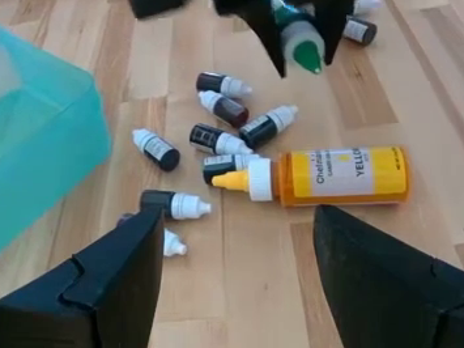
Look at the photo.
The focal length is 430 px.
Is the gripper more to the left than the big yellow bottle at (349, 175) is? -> yes
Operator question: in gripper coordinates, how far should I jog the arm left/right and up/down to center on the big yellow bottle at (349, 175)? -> right: 7.6 centimetres, then down: 4.3 centimetres
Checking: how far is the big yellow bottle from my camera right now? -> 25.0 centimetres
